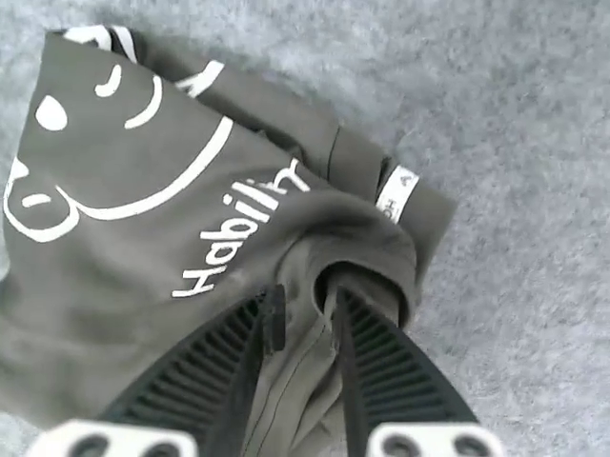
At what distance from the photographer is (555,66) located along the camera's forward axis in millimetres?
172

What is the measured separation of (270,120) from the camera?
0.17 meters

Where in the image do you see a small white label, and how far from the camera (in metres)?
[397,190], 0.180 metres

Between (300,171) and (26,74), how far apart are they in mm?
115

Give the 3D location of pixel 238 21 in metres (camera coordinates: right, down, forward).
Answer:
(-0.029, -0.079, 0.165)

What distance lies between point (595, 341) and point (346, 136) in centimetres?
15.9

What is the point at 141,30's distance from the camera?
0.16 m

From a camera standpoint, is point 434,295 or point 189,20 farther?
point 434,295

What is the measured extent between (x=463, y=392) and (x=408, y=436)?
164 mm

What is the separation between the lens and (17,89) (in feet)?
0.56

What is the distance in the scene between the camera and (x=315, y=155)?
0.565ft

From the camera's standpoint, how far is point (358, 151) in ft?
0.57

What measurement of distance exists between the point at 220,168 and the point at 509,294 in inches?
5.70

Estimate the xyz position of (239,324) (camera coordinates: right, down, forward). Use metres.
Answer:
(-0.019, 0.025, 0.113)

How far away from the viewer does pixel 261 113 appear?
6.63 inches

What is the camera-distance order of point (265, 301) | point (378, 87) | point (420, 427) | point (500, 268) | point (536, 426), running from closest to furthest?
point (420, 427), point (265, 301), point (378, 87), point (500, 268), point (536, 426)

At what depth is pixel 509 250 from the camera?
195 mm

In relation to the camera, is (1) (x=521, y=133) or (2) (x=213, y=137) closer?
(2) (x=213, y=137)
